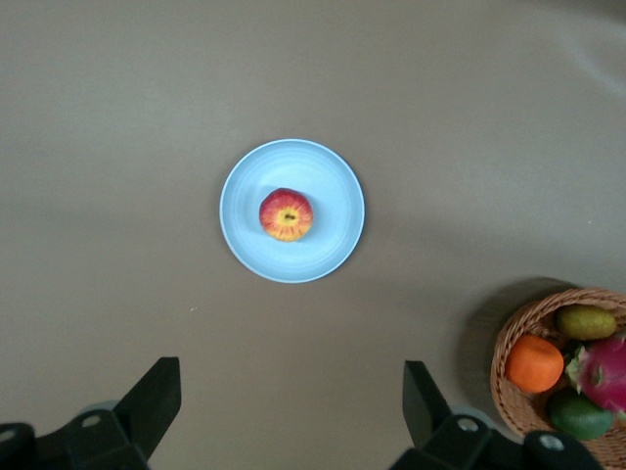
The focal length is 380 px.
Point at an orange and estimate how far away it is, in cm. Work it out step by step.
Position in the image: (533, 367)
Endpoints: (522, 389), (546, 340)
Size in pixels = sqrt((546 - 522)**2 + (389 - 340)**2) = 55 px
Physical size ~ 7.4 cm
Distance = focal length * physical size / size in pixels = 380 * 7.4 / 55 = 51.1 cm
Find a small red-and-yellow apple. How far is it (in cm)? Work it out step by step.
Position in the image: (286, 212)
Endpoints: (267, 196), (304, 233)
Size in pixels = sqrt((304 - 267)**2 + (233 - 196)**2) = 52 px
Physical size ~ 6.7 cm
Distance = focal length * physical size / size in pixels = 380 * 6.7 / 52 = 49.0 cm
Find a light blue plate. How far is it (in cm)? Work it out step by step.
Position in the image: (305, 166)
Endpoints: (220, 211), (364, 211)
Size in pixels = 364 - 220 = 144 px
Physical size ~ 19.9 cm
Distance = focal length * physical size / size in pixels = 380 * 19.9 / 144 = 52.5 cm
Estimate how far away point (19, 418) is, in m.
0.60
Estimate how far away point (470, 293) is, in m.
0.57
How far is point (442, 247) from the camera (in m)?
0.56
